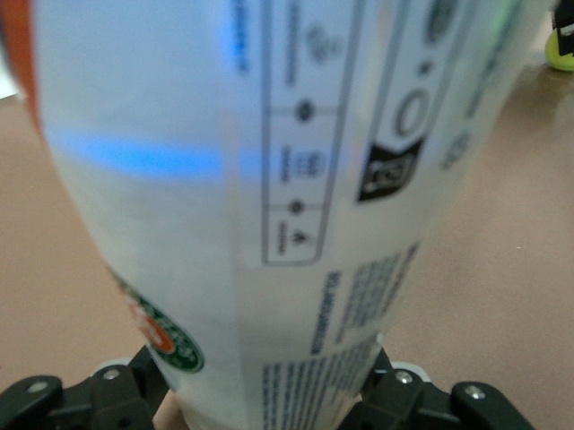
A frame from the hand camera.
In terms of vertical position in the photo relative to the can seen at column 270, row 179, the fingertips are further down.
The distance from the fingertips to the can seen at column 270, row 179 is 133mm.
